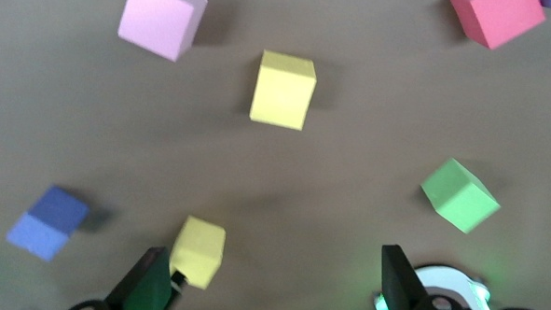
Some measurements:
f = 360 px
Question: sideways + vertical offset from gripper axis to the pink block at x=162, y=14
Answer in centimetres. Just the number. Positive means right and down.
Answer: (-11.9, -13.8)

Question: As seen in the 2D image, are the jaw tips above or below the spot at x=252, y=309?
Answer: above

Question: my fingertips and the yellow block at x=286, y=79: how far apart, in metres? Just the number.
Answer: 0.239

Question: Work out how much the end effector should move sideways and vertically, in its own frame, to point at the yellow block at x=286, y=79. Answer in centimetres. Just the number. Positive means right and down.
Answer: (-0.2, -7.5)

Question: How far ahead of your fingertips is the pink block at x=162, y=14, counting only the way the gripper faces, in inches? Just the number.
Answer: 7.8

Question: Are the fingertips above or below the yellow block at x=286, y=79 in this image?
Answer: below

